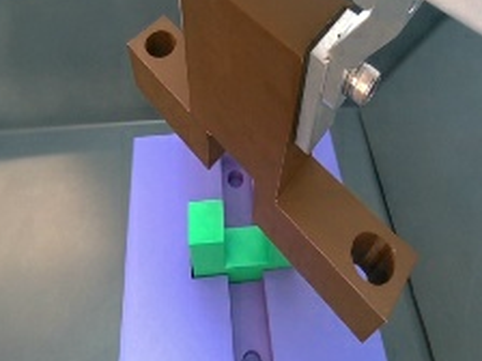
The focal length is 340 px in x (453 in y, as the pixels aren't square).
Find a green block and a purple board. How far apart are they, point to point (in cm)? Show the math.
Green block: at (205, 220), depth ≈ 28.5 cm
Purple board: at (177, 353), depth ≈ 28.6 cm
Gap across the image ≈ 9.0 cm
Depth gap = 28.6 − 28.5 = 0.1 cm
Distance = √(gap across the image² + depth gap²) = √(9.0² + 0.1²) = 9.0 cm
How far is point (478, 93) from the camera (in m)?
0.359
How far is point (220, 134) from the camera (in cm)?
16.9
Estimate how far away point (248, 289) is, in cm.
33.4
